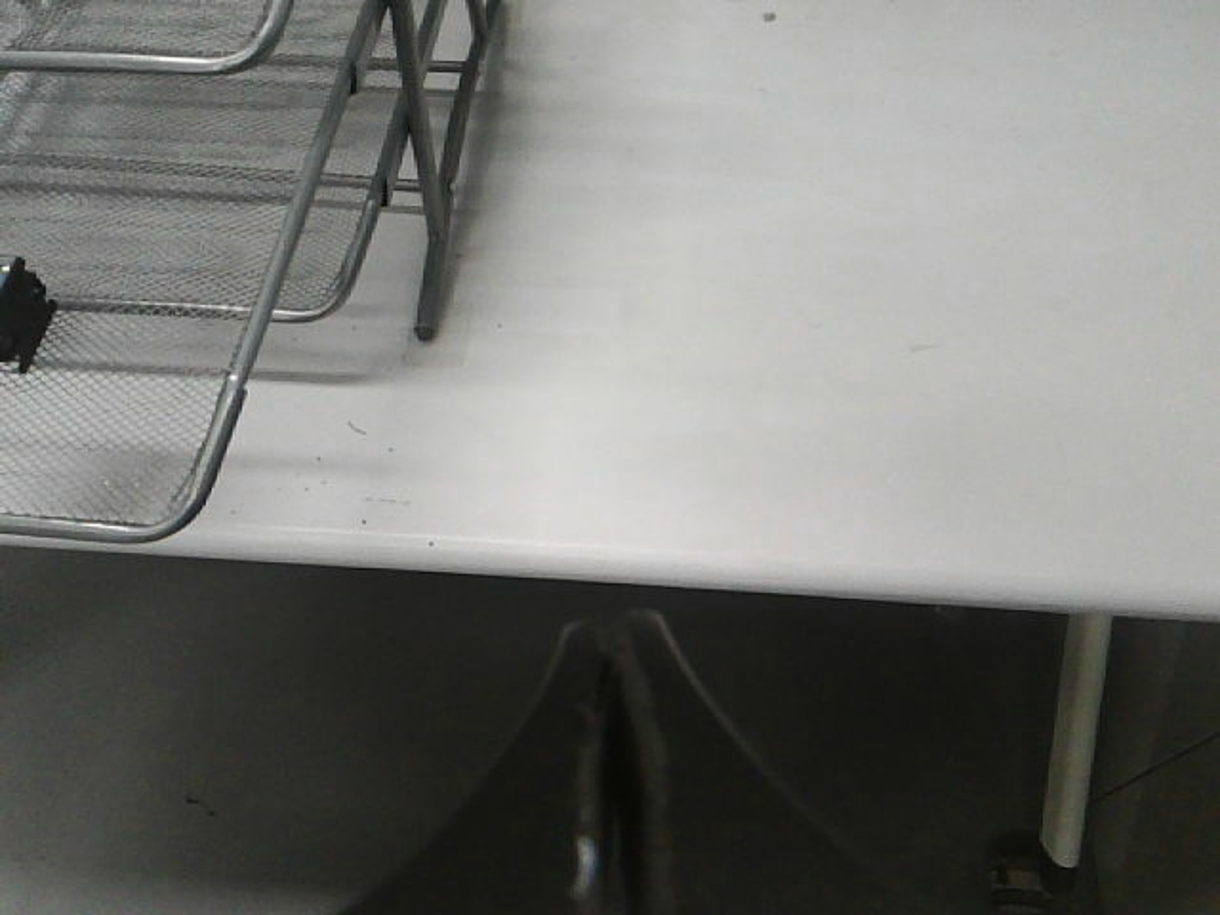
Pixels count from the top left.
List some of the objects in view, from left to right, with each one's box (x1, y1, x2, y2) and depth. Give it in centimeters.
1. metal mesh rack: [0, 0, 496, 541], 50.0 cm
2. black plastic part: [989, 831, 1077, 915], 92.1 cm

